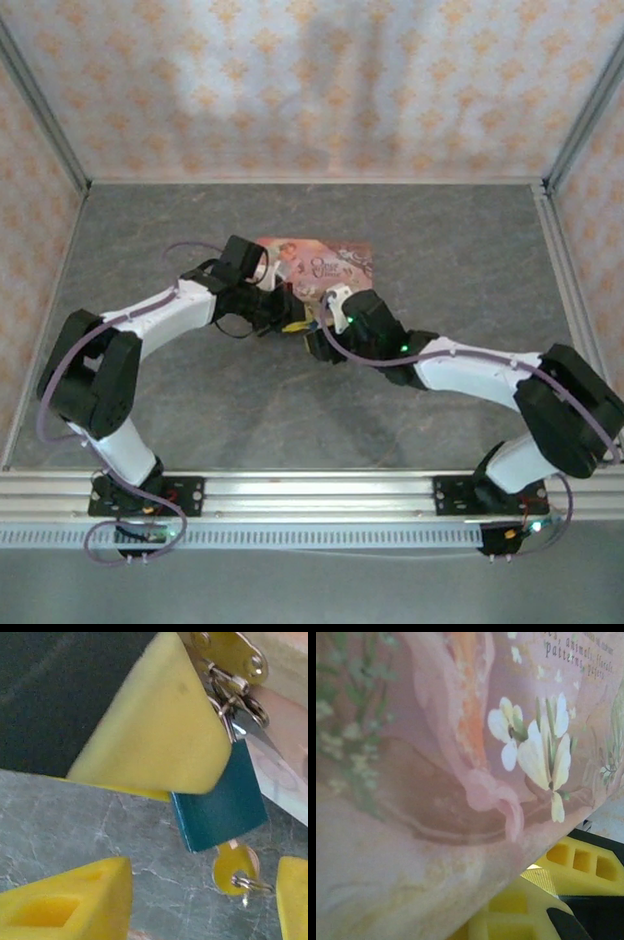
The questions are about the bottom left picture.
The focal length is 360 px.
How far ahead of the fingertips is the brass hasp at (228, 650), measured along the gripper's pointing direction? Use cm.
Around 2.1 centimeters
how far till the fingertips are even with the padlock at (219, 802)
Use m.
Around 0.008 meters
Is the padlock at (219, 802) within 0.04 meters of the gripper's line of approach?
Yes
